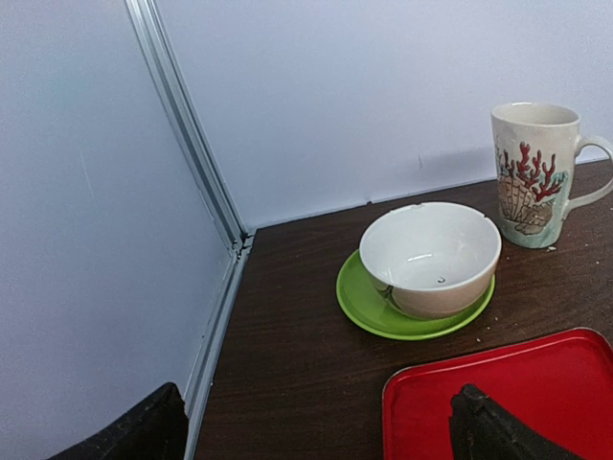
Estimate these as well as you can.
Query: Quick one: lateral offset from the jaws to the dark red tray at 552,380? Tell me briefly.
Result: Something like 0.175 meters to the right.
Query: Robot self-check: advance 0.085 meters in gripper direction; still short of the dark red tray at 552,380?
Result: No.
Query: In the tool frame, what's the up-or-down component of the offset to the dark red tray at 552,380 from the tool axis? Tell me briefly.
Result: Around 0.082 meters down, I think.
